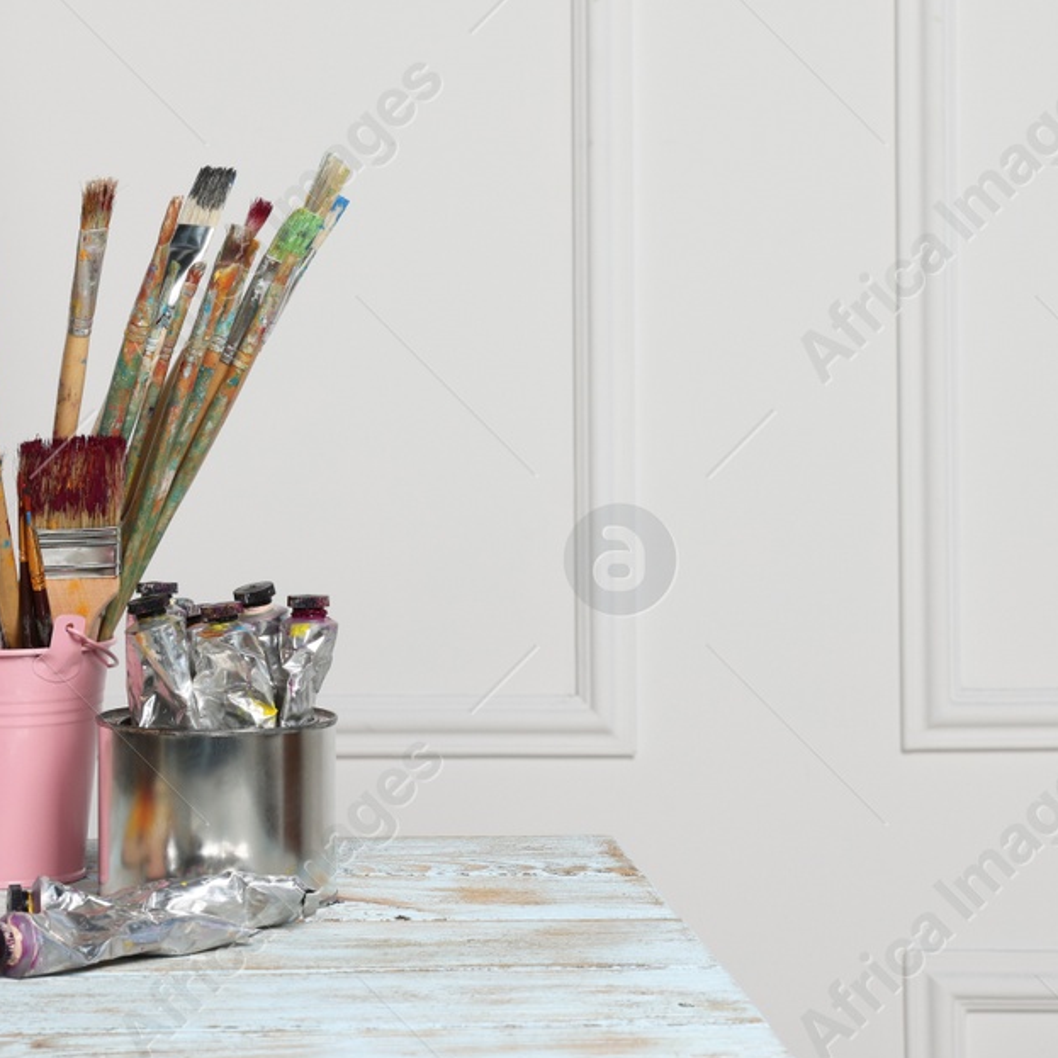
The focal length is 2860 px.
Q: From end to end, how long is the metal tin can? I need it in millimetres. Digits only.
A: 98
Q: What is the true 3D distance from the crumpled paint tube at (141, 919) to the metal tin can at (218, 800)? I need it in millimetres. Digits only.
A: 74
